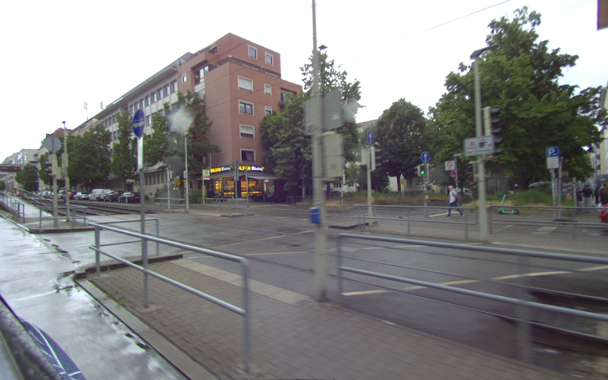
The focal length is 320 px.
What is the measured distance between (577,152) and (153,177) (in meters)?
51.8

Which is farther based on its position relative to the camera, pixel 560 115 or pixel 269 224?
pixel 560 115

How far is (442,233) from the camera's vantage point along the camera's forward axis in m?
10.3

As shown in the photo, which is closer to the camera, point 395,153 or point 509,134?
point 509,134

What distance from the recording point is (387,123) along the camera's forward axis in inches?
1568

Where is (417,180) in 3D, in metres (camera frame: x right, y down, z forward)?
(24.13, -1.69, 64.46)

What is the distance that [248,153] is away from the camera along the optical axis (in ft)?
124

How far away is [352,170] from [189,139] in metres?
24.9

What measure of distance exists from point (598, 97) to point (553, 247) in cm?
1869

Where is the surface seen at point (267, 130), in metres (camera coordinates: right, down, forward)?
(-3.75, -6.72, 37.35)

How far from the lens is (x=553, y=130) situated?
20.8 meters

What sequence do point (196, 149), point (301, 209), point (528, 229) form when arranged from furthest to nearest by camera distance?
point (196, 149) > point (301, 209) > point (528, 229)

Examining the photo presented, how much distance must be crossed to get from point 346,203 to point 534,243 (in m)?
19.6

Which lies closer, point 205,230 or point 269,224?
point 205,230

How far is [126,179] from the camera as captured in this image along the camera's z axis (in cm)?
4939

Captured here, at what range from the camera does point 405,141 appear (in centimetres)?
3806

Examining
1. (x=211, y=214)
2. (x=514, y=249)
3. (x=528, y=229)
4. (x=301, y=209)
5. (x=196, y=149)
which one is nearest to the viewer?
(x=514, y=249)

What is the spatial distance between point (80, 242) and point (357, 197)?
23.5 meters

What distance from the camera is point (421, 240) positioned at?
8.95 metres

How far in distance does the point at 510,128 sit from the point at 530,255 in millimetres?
18846

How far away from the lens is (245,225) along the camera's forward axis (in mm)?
13833

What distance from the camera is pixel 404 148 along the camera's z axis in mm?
38672

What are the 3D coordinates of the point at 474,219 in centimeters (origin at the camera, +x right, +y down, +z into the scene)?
(890, 150, 1608)
